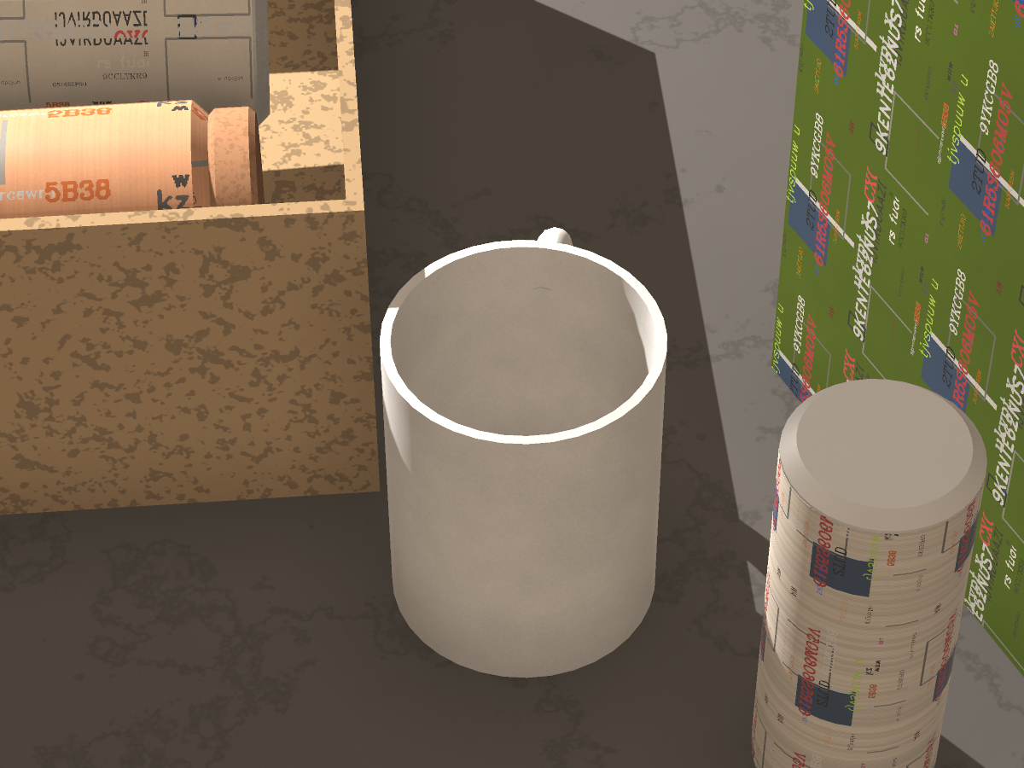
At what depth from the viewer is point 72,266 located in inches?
31.88

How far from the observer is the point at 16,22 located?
90.6 cm

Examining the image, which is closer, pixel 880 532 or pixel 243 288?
pixel 880 532

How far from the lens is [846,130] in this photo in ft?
2.691

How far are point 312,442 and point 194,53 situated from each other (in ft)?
0.455

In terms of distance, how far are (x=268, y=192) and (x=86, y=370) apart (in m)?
0.161

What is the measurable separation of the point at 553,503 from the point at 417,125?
0.867 feet

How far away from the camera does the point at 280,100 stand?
1.016 m

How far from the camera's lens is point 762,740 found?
79.7 cm

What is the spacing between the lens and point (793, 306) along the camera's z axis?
2.936 feet

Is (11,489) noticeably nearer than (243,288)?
No

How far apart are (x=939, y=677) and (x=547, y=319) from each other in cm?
16.3

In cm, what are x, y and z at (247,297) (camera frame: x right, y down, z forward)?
(-7.7, -2.5, 82.4)

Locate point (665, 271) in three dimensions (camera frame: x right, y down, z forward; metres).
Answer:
(0.052, -0.038, 0.958)

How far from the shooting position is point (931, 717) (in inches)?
30.51

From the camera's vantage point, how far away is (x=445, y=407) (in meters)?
0.855
